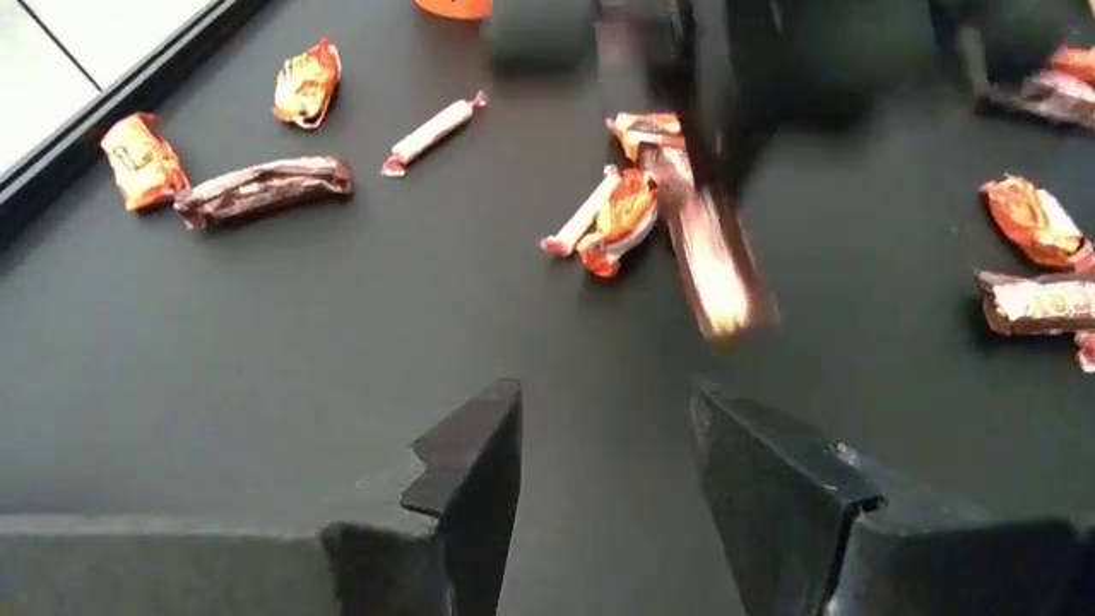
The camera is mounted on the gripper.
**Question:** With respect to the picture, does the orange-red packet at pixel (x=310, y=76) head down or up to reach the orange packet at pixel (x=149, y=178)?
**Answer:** down

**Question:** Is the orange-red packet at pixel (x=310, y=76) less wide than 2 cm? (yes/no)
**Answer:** no

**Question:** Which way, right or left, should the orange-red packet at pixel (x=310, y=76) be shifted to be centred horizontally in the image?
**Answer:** right

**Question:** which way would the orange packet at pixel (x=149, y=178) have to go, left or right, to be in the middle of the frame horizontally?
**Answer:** right

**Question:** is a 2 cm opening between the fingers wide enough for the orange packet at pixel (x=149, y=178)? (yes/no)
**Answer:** no

